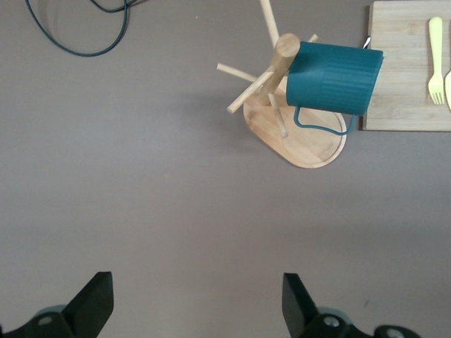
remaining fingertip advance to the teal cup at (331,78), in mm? 187 mm.
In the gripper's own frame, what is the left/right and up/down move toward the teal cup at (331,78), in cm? Go 14.5 cm right and 16.7 cm up.
